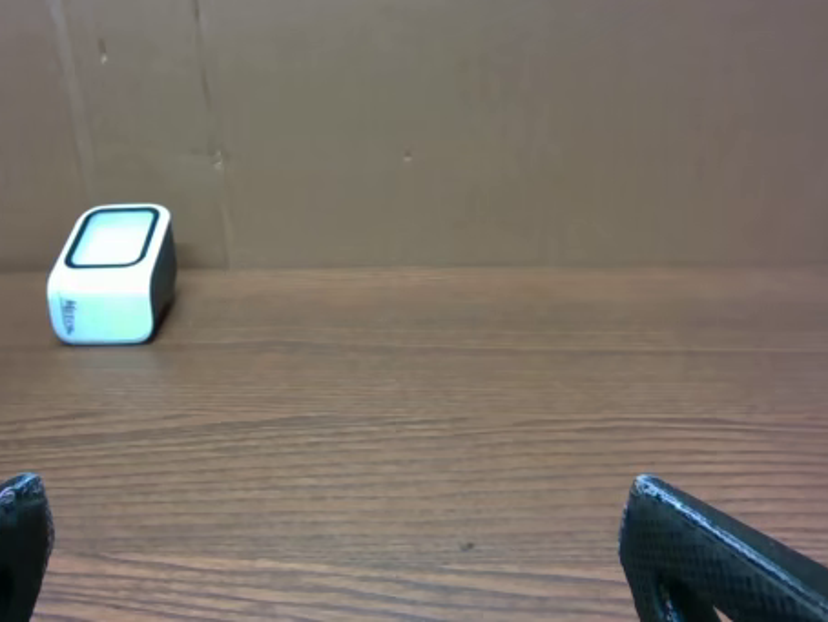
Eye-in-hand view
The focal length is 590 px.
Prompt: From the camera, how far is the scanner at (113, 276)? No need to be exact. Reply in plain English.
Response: The estimated depth of the scanner at (113, 276) from the camera is 20 in.

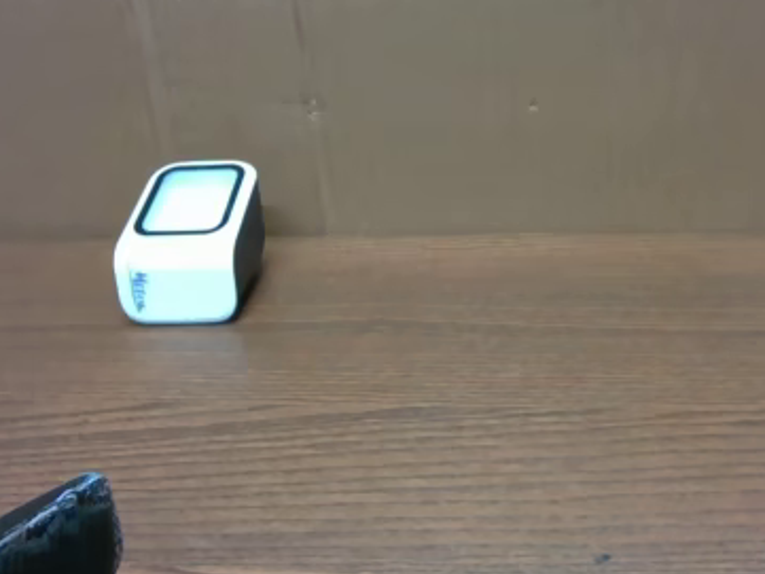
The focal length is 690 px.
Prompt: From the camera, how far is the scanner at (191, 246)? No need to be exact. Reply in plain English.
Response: The estimated depth of the scanner at (191, 246) from the camera is 20 in.

